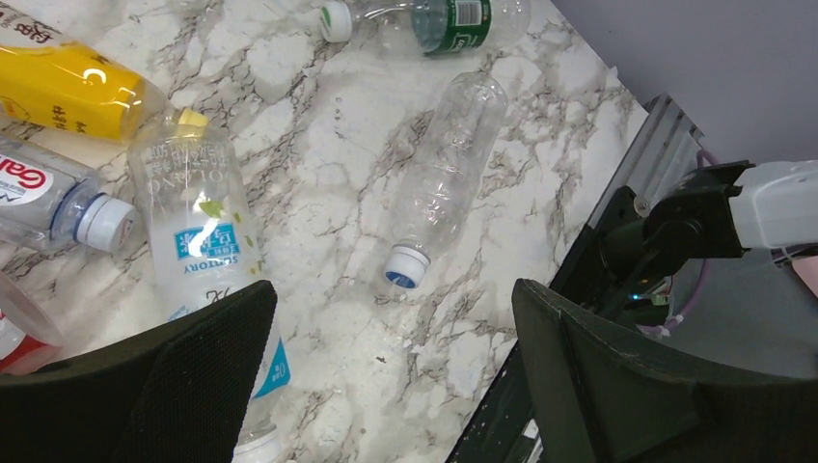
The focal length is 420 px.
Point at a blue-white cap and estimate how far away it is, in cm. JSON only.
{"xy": [407, 264], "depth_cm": 31.4}
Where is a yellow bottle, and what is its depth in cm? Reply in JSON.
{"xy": [69, 91], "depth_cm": 24.5}
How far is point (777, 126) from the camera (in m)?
0.562
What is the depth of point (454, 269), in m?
0.385
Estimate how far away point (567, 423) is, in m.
0.103
